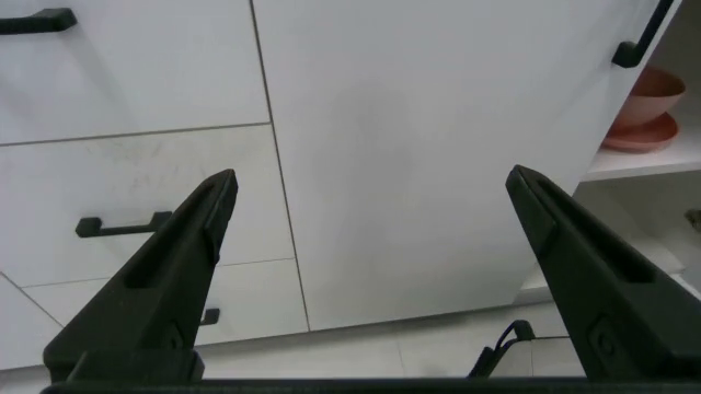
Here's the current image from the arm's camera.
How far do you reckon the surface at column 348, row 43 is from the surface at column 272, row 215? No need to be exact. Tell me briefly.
About 216 millimeters, straight-line.
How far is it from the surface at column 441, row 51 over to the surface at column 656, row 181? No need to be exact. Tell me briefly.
My estimate is 728 millimeters.
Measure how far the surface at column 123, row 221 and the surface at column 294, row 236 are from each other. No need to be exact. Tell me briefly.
About 199 millimeters apart.
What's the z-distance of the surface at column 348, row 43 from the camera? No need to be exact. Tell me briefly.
Around 304 millimeters.
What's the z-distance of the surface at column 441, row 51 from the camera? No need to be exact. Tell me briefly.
Estimated at 315 millimeters.
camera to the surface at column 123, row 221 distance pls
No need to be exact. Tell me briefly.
Looks like 415 millimeters.
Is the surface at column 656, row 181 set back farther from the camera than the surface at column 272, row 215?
yep
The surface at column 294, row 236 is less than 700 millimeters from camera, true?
yep
